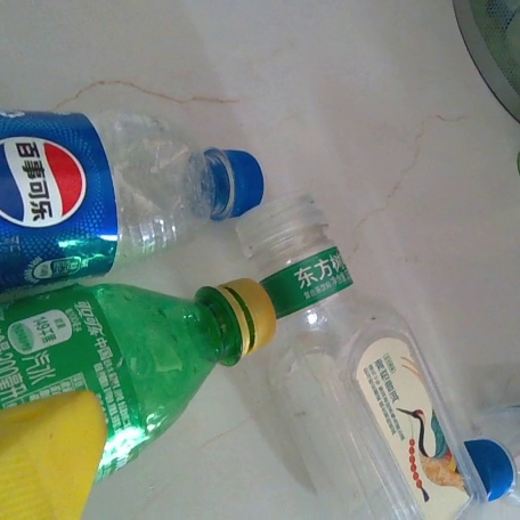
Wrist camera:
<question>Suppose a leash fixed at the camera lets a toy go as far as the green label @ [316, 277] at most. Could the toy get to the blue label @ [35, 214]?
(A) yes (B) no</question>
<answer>(A) yes</answer>
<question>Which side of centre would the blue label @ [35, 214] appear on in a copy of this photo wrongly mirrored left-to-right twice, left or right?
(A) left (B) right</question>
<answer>(A) left</answer>
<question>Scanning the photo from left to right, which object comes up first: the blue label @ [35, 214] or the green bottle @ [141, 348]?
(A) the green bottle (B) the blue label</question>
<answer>(B) the blue label</answer>
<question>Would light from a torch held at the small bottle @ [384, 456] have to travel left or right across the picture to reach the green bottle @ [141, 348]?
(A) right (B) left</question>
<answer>(B) left</answer>
